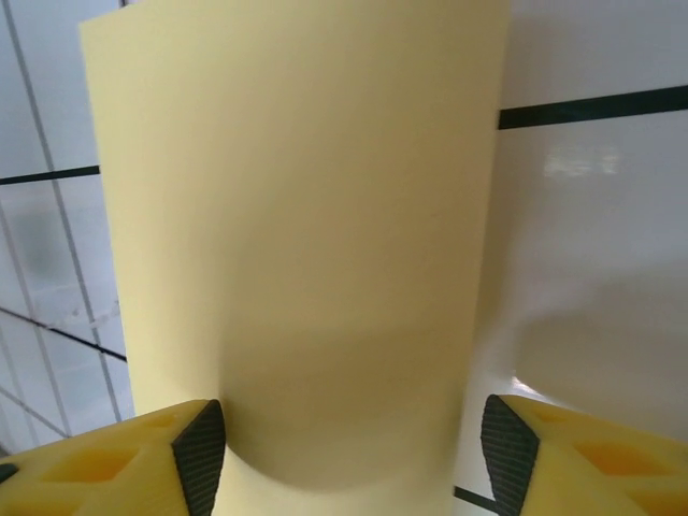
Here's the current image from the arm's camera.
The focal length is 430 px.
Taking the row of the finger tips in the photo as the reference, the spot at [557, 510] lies below it.
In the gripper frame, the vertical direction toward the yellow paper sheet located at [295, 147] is up.
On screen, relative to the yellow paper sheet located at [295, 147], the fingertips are lower.
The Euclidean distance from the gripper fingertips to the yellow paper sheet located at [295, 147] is 2 in.
